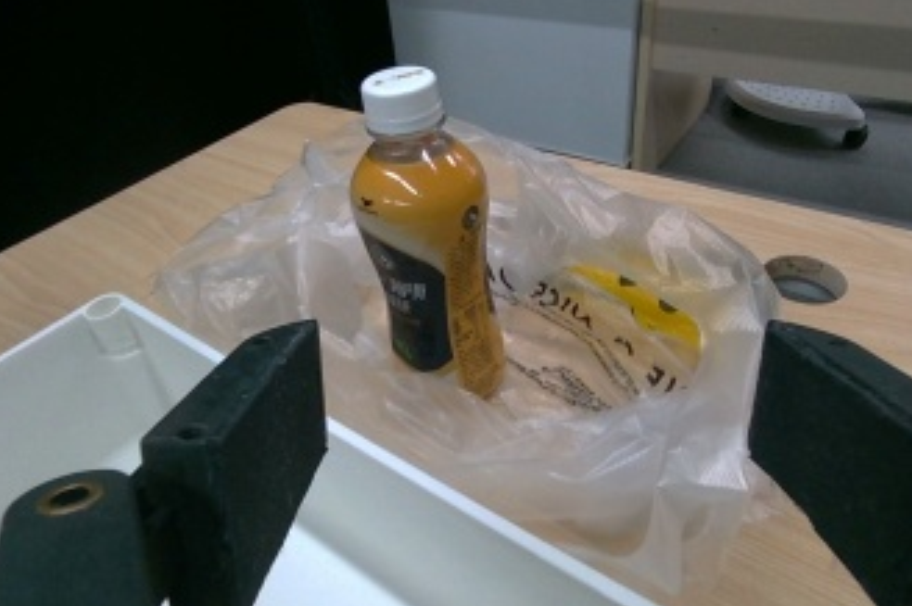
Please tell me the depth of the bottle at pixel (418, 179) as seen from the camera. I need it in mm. 239 millimeters, roughly.
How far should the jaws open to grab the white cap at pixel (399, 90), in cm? The white cap at pixel (399, 90): about 2.7 centimeters.
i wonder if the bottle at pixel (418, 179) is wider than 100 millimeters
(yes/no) No.
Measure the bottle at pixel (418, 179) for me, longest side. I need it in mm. It's 139 millimeters long.
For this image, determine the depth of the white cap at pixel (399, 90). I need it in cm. Roughly 22.4 centimeters from the viewpoint.
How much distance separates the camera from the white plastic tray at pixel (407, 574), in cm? Roughly 24.0 centimeters from the viewpoint.
